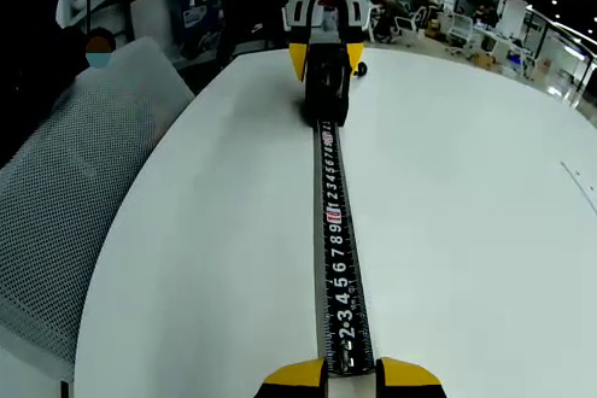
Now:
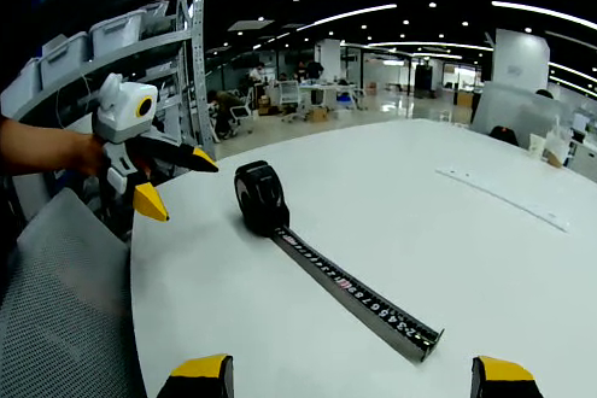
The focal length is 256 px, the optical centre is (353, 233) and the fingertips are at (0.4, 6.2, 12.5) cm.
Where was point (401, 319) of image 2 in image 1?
[352, 305]
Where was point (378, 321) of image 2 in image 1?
[328, 286]
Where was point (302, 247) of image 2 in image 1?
[331, 151]
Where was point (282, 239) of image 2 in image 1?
[320, 134]
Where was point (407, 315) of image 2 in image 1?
[362, 306]
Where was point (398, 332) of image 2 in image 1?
[333, 320]
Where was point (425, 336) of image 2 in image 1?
[358, 354]
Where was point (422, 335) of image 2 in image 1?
[355, 350]
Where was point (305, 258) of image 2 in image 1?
[322, 164]
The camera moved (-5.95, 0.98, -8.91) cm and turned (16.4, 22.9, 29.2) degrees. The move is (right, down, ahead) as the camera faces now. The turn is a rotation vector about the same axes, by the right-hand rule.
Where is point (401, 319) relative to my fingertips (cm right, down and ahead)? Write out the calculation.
Match in image 1: (352, 305)
Lens distortion: small
Without the rotation = (352, 305) rotated by (-16.4, -22.9, -29.2) degrees = (306, 416)
Parallax in y = 416 − 319 = 97 px
Pixels from centre = 416 − 233 = 183 px
Depth = (focal length × move down − pixels from centre × move ahead) ÷ parallax = (256 × 0.98 − 183 × (-8.91)) ÷ 97 = (250.88 − (-1630.53)) ÷ 97 = 1881.41 ÷ 97 = 19.4 cm
Right of the camera ≈ 3.8 cm
Down from the camera ≈ 6.8 cm
From the fingertips = (right, down, depth) − fingertips = (3.8, 6.8, 19.4) − (0.4, 6.2, 12.5) = (3.4, 0.6, 6.9) cm
Between the fingers? no
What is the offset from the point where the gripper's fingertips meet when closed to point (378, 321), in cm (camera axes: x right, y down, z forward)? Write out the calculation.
Match in image 1: (328, 286)
Lens distortion: small
Without the rotation = (328, 286) rotated by (-16.4, -22.9, -29.2) degrees = (268, 415)
Parallax in x = 268 − 378 = -110 px
Pixels from centre = 268 − 353 = -85 px
Depth = (focal length × move right − pixels from centre × move ahead) ÷ parallax = (256 × (-5.95) − (-85) × (-8.91)) ÷ (-110) = (-1523.2 − 757.35) ÷ (-110) = -2280.55 ÷ (-110) = 20.7 cm
Right of the camera ≈ 2.0 cm
Down from the camera ≈ 7.4 cm
From the fingertips = (right, down, depth) − fingertips = (2.0, 7.4, 20.7) − (0.4, 6.2, 12.5) = (1.6, 1.2, 8.2) cm
Between the fingers? no
